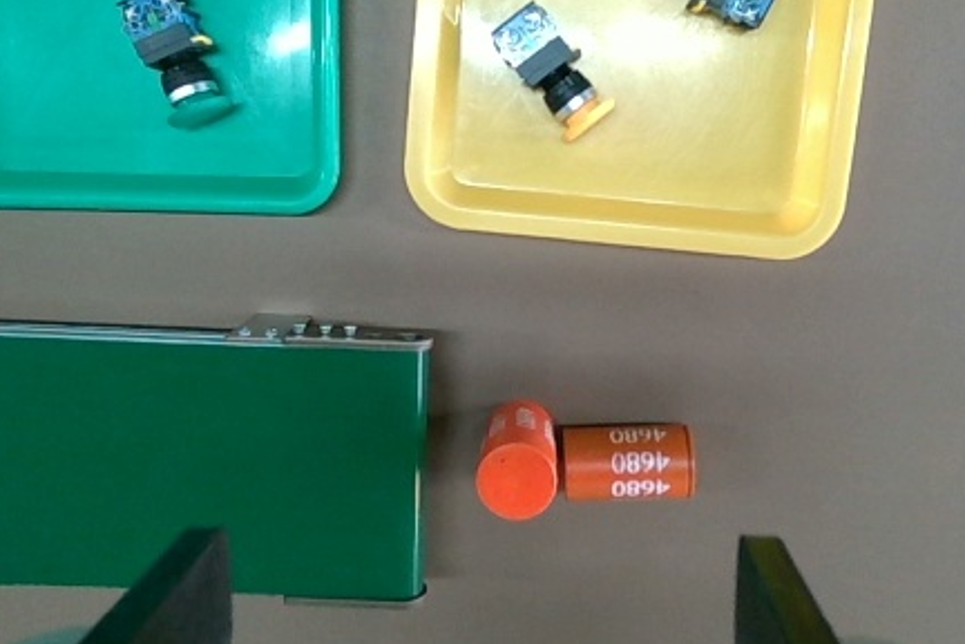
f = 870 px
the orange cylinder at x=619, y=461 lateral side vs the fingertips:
right
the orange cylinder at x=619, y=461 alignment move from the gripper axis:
right 57 millimeters; down 114 millimeters
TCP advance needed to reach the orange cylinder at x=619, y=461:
345 millimeters
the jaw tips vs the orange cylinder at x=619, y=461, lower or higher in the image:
lower
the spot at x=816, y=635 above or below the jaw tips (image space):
below
